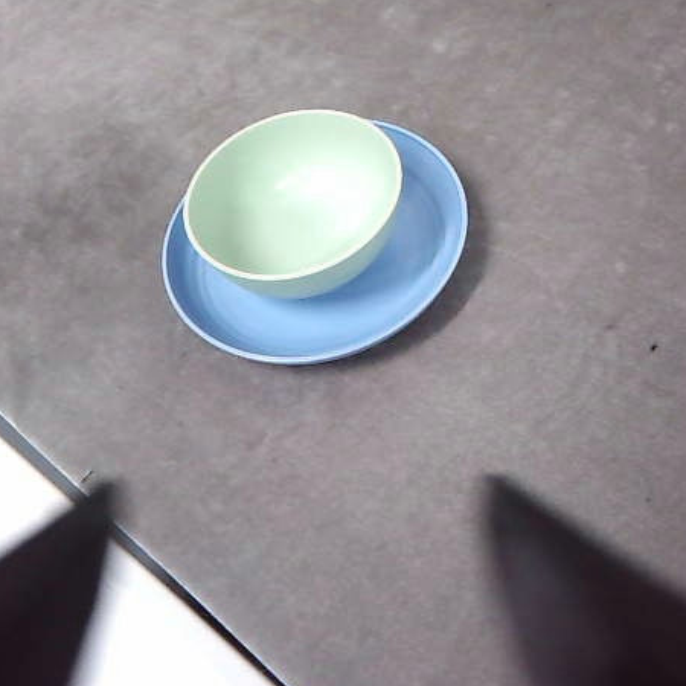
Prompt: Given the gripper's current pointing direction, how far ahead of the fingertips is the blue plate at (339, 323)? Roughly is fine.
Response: Around 29 centimetres

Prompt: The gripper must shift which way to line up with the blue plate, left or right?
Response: Right

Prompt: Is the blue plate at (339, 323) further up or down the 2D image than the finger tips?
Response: Up

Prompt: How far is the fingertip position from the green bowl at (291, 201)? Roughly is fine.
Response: Around 36 centimetres

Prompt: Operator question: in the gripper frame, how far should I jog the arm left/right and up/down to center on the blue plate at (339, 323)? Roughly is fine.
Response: Right by 2 centimetres and down by 7 centimetres

